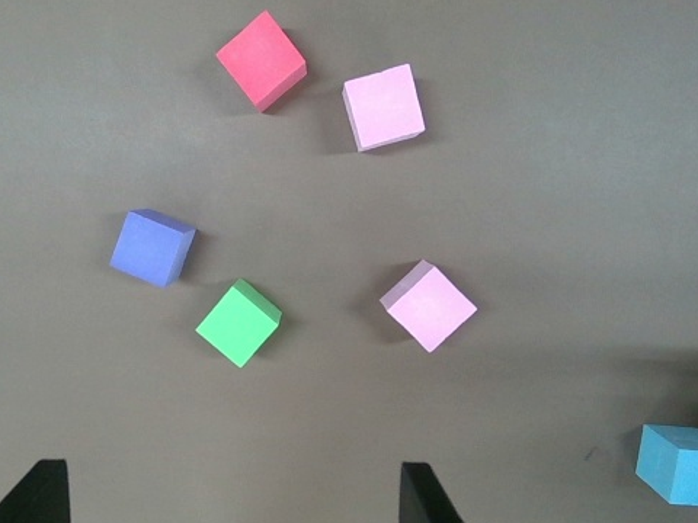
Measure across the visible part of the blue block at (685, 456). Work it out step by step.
True size ≈ 8.1 cm
Edges: (681, 504), (688, 428)
Size in the image = √((688 - 681)² + (504 - 428)²) = 76 px
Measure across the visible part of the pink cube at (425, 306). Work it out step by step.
True size ≈ 6.0 cm
Edges: (405, 327), (449, 283)
Size in the image = √((449 - 405)² + (327 - 283)²) = 62 px
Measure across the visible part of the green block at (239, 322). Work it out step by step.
True size ≈ 5.9 cm
Edges: (218, 304), (264, 342)
Size in the image = √((264 - 218)² + (342 - 304)²) = 60 px
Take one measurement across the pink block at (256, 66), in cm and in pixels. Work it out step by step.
True size ≈ 6.1 cm
Edges: (237, 81), (290, 40)
Size in the image = √((290 - 237)² + (81 - 40)²) = 67 px
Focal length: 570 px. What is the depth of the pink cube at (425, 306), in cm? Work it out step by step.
Depth = focal length · true size / size in the image = 570 · 6.0 / 62 = 55.2 cm
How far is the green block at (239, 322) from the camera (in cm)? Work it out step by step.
Depth = focal length · true size / size in the image = 570 · 5.9 / 60 = 56.0 cm
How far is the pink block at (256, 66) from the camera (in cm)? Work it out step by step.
Depth = focal length · true size / size in the image = 570 · 6.1 / 67 = 51.9 cm
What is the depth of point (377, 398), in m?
0.626
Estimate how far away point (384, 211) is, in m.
0.591
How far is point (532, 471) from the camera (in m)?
0.625
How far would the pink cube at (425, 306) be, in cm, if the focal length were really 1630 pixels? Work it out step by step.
Depth = focal length · true size / size in the image = 1630 · 6.0 / 62 = 157.7 cm
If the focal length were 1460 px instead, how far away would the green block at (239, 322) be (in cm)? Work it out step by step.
Depth = focal length · true size / size in the image = 1460 · 5.9 / 60 = 143.6 cm
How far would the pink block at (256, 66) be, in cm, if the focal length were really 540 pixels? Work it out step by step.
Depth = focal length · true size / size in the image = 540 · 6.1 / 67 = 49.2 cm
